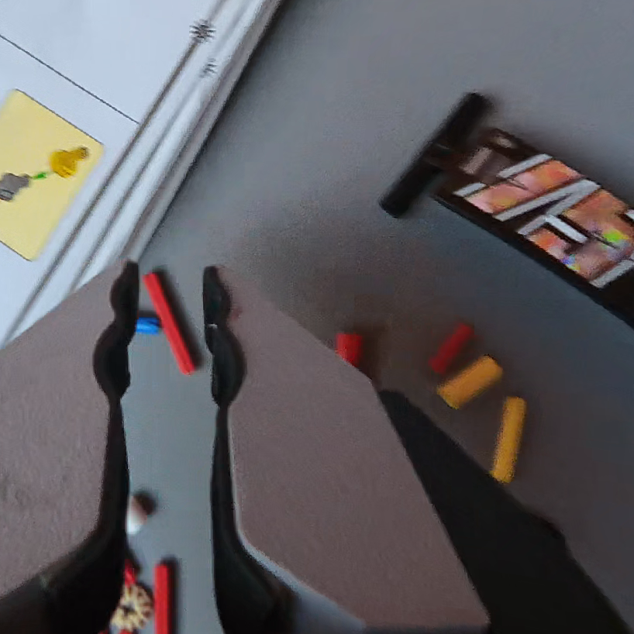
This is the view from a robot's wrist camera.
| sensor-to-spot at [109, 408] distance (m) | 0.086 |
| measured depth of the spot at [53, 378] (m) | 0.089 |
| camera depth of the spot at [220, 177] (m) | 0.185 |
| distance from the spot at [151, 56] to the spot at [599, 514] (m) | 0.176 |
| the spot at [599, 514] distance to camera (m) | 0.195 |
| distance camera to the spot at [288, 429] (m) | 0.089 |
